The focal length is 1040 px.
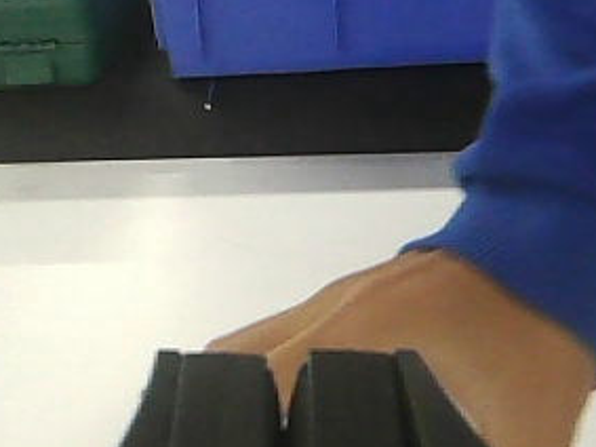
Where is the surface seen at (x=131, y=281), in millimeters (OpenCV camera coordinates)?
(-94, 33, 592)

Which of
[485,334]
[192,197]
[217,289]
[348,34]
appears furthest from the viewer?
[348,34]

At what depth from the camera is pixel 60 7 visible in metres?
0.746

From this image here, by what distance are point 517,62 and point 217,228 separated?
13.25 inches

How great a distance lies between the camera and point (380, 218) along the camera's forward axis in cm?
64.1

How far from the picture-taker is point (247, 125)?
745mm

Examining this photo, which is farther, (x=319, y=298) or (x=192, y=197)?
(x=192, y=197)

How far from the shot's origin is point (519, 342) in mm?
298

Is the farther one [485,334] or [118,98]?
[118,98]

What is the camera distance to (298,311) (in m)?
0.322

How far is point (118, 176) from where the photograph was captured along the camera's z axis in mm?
723

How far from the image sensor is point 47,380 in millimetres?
513

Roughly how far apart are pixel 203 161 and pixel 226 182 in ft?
0.139

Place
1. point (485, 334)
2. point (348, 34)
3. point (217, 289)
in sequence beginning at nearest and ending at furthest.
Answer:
point (485, 334), point (217, 289), point (348, 34)

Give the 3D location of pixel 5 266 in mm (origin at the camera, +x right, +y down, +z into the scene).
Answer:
(-173, 25, 618)

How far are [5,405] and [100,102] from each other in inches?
12.76

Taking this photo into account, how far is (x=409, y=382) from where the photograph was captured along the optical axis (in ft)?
0.356

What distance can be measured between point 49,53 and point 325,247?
0.284 meters

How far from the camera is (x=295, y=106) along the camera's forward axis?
0.750 m

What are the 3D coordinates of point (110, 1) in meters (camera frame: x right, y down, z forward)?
(-0.148, -0.176, 0.814)

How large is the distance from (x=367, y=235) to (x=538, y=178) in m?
0.309

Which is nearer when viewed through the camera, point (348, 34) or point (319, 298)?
point (319, 298)

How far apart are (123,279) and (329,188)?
0.157m
